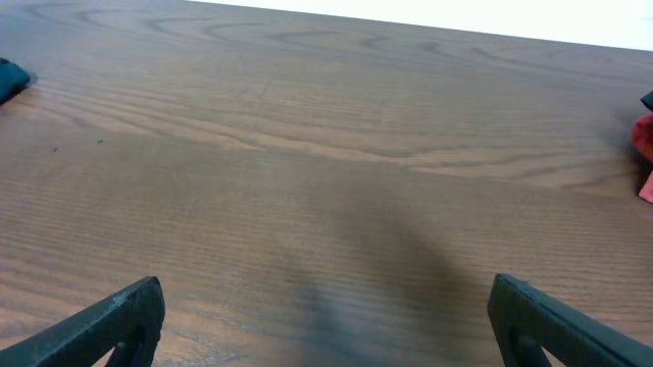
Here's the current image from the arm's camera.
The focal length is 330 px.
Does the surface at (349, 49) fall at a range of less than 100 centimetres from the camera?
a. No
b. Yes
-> b. Yes
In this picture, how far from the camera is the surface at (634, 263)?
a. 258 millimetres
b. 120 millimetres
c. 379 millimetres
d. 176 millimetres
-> a. 258 millimetres
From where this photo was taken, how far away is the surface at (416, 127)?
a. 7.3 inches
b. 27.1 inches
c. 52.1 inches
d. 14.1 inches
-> d. 14.1 inches
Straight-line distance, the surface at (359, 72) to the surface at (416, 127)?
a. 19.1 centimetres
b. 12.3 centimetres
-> b. 12.3 centimetres
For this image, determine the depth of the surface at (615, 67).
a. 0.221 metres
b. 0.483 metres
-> b. 0.483 metres
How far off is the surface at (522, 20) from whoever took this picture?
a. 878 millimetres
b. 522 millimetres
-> b. 522 millimetres
